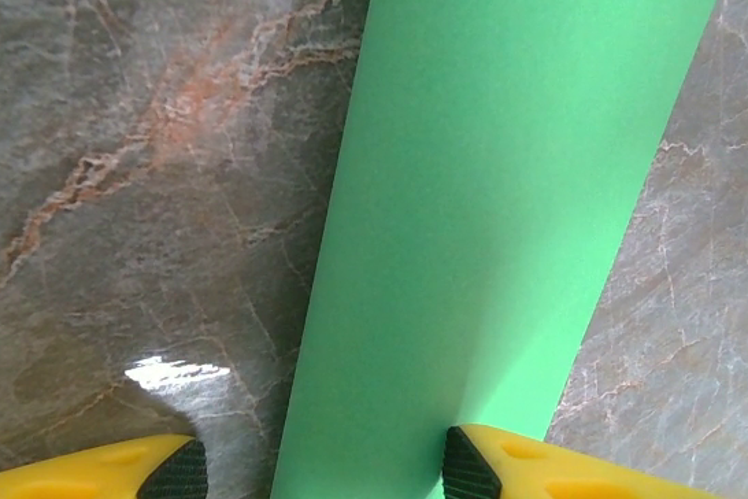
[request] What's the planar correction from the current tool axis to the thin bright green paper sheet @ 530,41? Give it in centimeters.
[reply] right: 3.0 centimeters, up: 6.5 centimeters
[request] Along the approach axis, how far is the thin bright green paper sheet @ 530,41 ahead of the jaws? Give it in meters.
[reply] 0.012 meters
